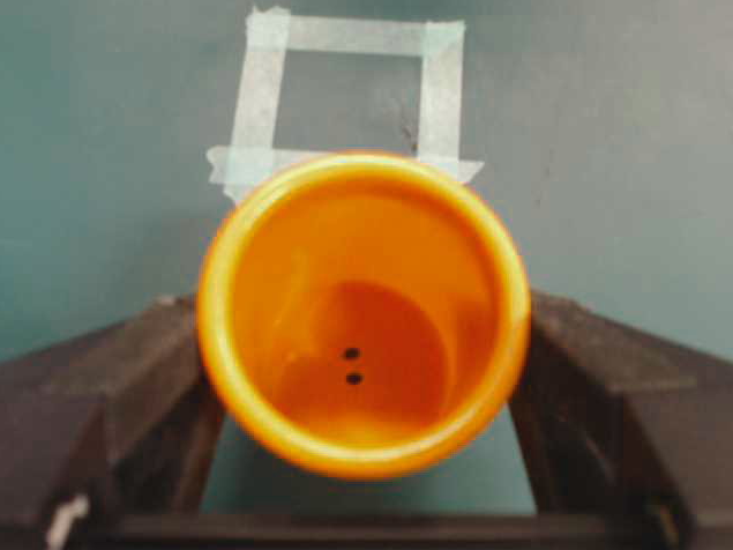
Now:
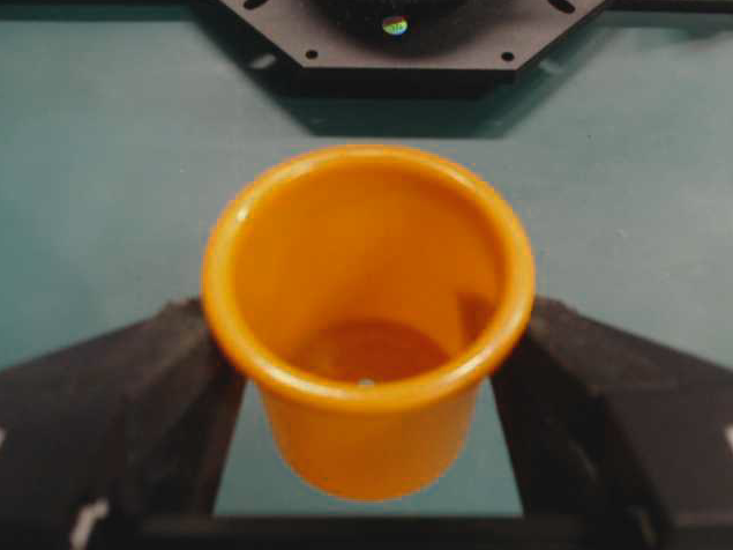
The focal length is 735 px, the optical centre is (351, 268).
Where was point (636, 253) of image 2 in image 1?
out of view
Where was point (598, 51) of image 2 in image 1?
out of view
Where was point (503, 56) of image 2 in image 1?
out of view
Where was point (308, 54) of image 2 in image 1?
out of view
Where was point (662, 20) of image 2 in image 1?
out of view
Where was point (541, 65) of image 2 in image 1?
out of view
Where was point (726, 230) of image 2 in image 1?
out of view
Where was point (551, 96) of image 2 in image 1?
out of view
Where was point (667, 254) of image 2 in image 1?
out of view
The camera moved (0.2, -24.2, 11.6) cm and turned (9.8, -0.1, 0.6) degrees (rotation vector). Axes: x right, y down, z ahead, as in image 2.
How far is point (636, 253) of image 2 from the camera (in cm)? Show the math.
Same point in image 1: out of view, so can't triangulate
Estimated depth ≈ 24.9 cm
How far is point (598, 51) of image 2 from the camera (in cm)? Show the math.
Same point in image 1: out of view, so can't triangulate
Estimated depth ≈ 30.9 cm
